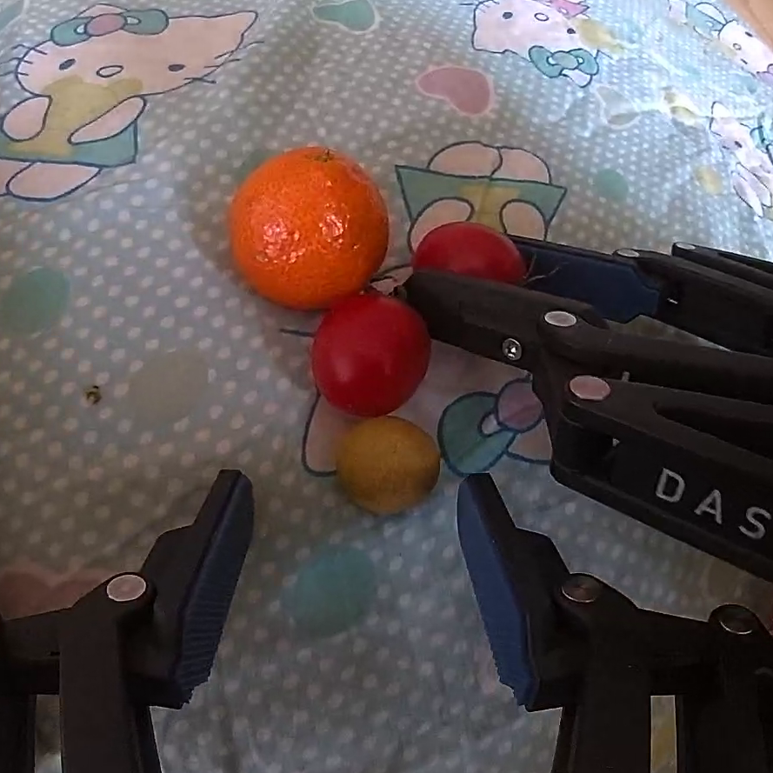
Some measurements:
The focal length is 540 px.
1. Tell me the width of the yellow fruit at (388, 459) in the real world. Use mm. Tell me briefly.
To fit around the yellow fruit at (388, 459), the fingers should spread 24 millimeters.
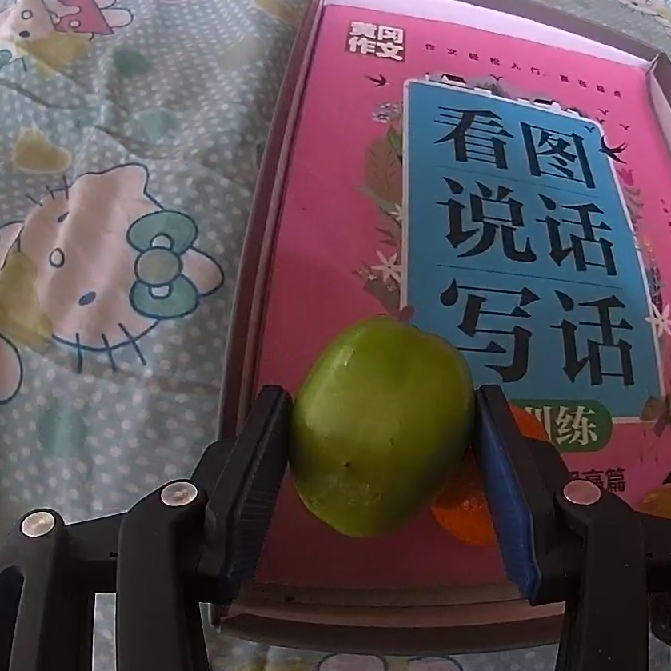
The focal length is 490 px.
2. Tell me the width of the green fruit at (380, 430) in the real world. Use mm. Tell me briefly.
To fit around the green fruit at (380, 430), the fingers should spread 40 millimeters.
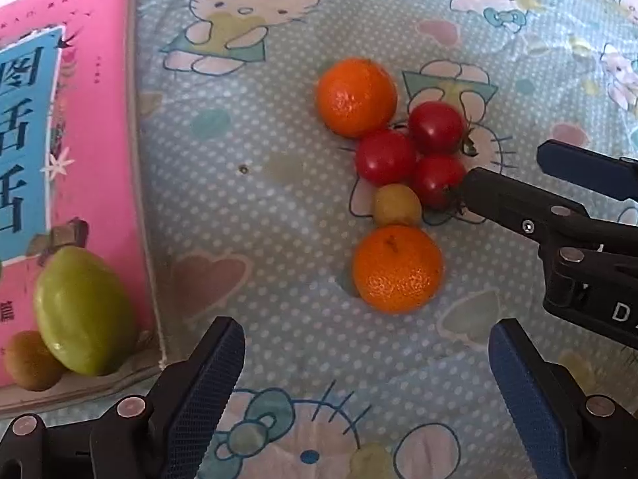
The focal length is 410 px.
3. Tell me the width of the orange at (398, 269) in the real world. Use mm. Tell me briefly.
To fit around the orange at (398, 269), the fingers should spread 39 millimeters.
